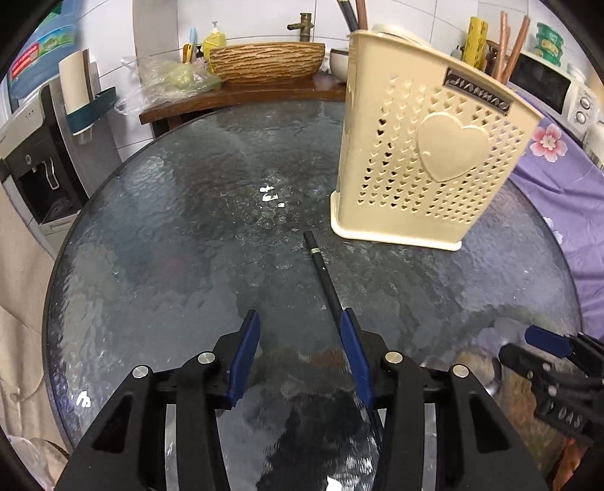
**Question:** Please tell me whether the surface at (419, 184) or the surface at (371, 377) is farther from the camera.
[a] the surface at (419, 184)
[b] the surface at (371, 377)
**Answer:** [a] the surface at (419, 184)

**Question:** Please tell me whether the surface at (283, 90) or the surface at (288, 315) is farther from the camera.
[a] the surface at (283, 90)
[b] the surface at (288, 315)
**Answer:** [a] the surface at (283, 90)

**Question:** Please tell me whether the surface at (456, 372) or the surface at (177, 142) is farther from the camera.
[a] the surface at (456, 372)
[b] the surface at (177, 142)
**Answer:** [b] the surface at (177, 142)

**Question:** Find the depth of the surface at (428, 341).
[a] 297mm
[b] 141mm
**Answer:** [b] 141mm

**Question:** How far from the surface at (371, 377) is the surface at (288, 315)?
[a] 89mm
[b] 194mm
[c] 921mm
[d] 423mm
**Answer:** [a] 89mm

